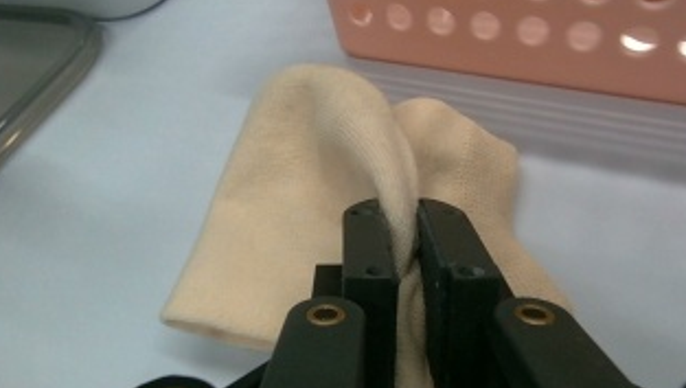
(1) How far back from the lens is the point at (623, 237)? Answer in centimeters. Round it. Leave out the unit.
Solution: 12
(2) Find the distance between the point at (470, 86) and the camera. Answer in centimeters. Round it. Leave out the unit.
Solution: 17
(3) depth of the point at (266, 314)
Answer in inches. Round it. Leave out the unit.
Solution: 4
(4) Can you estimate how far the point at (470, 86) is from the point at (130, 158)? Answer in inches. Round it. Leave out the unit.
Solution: 5
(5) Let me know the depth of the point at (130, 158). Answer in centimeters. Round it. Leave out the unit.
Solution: 18
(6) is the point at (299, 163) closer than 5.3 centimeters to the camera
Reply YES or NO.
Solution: NO
